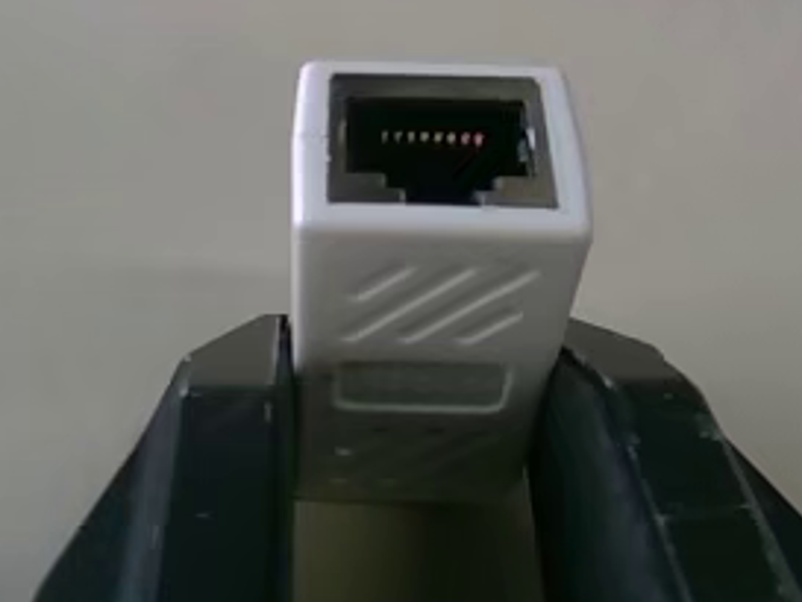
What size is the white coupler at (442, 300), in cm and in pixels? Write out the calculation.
Actual span ~ 3.6 cm
Edges: (442, 66), (442, 500)
Span in pixels = 500 - 66 = 434 px
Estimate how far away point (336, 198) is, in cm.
8.0
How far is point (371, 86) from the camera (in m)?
0.086
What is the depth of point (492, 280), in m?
0.082
